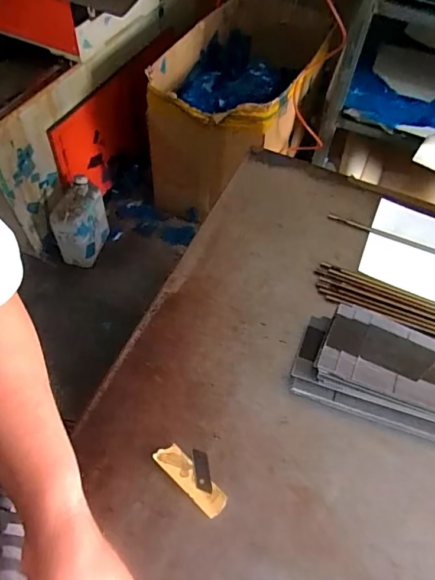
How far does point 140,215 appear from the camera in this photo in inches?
66.96

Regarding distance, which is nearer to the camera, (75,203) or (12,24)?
(12,24)

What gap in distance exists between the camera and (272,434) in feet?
1.72

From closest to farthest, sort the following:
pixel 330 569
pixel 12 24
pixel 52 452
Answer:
pixel 52 452 < pixel 330 569 < pixel 12 24

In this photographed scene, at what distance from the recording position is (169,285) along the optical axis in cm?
62.8

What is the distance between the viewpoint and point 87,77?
4.220 feet

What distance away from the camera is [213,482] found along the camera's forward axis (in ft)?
1.60

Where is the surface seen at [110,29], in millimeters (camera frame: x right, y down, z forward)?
(-281, -681, 1155)

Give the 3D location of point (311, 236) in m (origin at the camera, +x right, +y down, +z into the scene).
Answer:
(0.151, -0.086, 0.712)

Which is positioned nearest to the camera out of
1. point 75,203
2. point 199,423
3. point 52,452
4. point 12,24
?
point 52,452

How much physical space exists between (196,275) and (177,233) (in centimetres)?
102.4

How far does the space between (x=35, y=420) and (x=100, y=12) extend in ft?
3.72

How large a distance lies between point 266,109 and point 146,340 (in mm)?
899

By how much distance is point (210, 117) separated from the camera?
4.179 feet

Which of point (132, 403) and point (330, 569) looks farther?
point (132, 403)

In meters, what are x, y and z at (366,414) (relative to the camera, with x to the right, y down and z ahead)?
(0.178, 0.150, 0.531)

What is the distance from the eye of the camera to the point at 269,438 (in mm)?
520

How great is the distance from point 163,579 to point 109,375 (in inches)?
9.00

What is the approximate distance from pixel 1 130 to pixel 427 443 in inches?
46.35

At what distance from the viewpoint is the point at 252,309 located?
24.44 inches

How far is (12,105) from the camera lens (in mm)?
1122

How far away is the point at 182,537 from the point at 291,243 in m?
0.43

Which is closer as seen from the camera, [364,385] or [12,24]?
[364,385]
